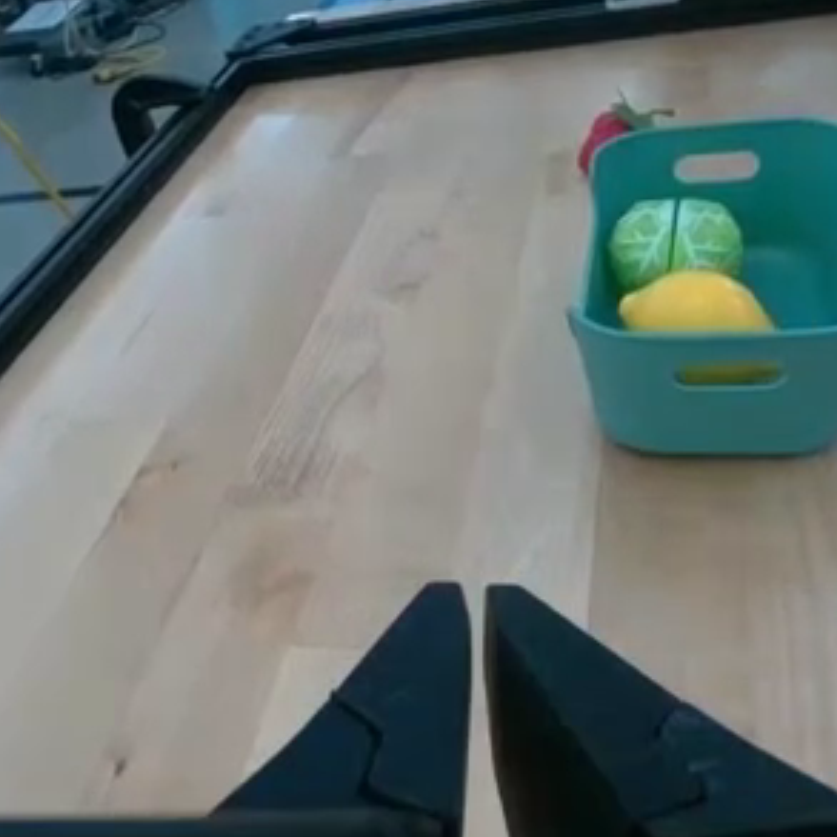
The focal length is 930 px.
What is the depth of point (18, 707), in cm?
30.5
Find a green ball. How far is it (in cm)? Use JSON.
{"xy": [678, 232], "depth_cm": 36.9}
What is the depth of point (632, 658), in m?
0.27
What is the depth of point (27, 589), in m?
0.35
